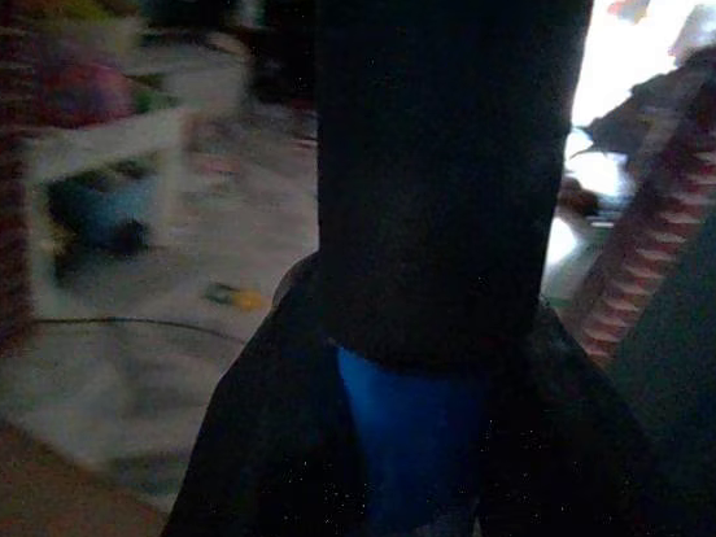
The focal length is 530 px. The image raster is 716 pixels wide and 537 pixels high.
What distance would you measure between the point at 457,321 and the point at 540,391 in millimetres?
13

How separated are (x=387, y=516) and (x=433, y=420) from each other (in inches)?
0.59

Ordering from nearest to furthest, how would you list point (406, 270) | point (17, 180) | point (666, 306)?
1. point (406, 270)
2. point (666, 306)
3. point (17, 180)

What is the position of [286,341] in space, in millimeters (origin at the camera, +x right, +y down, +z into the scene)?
(-8, 8, 62)

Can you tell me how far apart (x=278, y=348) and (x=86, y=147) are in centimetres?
108.2

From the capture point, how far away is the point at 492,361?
60 millimetres

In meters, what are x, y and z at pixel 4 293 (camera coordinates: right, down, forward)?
(-0.607, 0.043, 0.914)

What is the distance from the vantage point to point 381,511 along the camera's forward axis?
0.216 feet

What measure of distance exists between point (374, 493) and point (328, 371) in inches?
0.66

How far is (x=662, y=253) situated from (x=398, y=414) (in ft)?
1.659

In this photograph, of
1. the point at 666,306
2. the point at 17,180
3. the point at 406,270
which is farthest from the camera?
the point at 17,180

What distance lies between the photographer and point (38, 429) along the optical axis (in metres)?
0.924

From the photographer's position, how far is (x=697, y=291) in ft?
1.540

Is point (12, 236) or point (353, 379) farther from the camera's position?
point (12, 236)

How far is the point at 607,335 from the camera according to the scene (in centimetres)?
53.2

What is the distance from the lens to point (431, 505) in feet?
0.219

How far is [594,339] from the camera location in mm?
545

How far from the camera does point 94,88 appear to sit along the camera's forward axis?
99.0 centimetres

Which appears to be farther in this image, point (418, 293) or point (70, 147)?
point (70, 147)

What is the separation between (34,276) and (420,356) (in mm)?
1077

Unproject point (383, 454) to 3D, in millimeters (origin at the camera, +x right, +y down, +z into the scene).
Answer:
(3, 22, 62)

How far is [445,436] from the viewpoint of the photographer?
0.205ft

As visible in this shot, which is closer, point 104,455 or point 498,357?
point 498,357
